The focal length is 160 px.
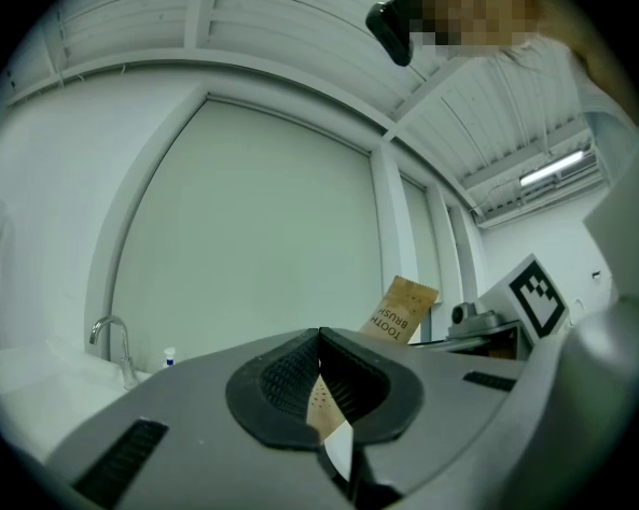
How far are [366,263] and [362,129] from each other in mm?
1166

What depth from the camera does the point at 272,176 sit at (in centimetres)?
88.4

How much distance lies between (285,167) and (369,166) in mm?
856

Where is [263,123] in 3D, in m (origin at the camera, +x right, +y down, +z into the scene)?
(-0.408, -0.965, 0.959)

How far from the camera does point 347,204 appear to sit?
43.53 inches

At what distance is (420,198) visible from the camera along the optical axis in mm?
1727

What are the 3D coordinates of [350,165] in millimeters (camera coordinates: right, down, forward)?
(262, -758, 1252)

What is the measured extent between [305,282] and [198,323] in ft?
1.721

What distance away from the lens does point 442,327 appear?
138.3 centimetres

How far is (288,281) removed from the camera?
0.781 meters

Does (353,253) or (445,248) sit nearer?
(353,253)

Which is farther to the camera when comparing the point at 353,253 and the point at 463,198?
the point at 463,198

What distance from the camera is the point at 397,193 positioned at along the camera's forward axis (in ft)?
3.909

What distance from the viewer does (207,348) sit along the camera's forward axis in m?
0.540

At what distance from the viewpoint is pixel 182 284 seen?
560 mm

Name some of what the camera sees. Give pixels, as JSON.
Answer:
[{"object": "thin brown-and-white paper strip", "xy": [330, 416]}]

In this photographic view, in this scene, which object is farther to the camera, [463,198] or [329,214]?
[463,198]

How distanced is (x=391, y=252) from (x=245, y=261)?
91.4 centimetres
